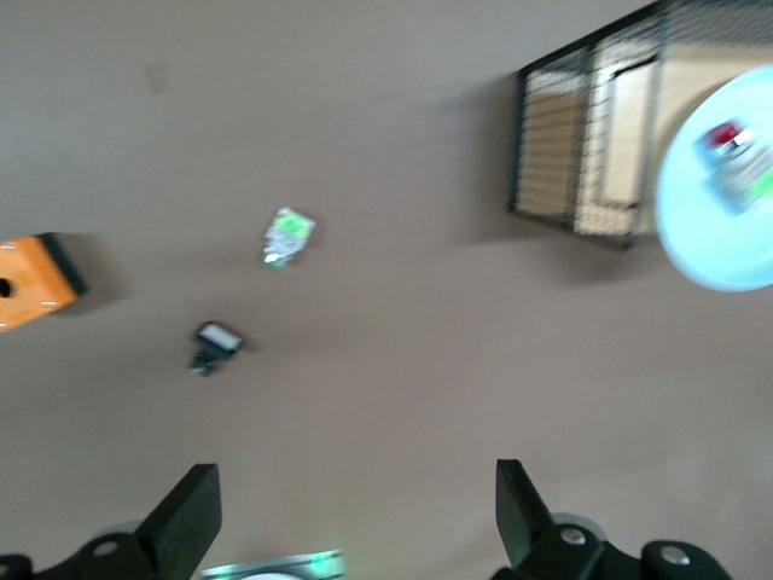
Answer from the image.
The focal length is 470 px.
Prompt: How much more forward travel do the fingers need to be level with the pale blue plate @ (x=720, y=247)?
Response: 26.1 centimetres

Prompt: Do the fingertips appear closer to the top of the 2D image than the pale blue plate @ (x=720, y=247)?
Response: no

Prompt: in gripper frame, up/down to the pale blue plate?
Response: up: 8.3 centimetres

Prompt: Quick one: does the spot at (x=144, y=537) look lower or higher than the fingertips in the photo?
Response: lower

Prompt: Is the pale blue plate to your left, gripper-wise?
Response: no

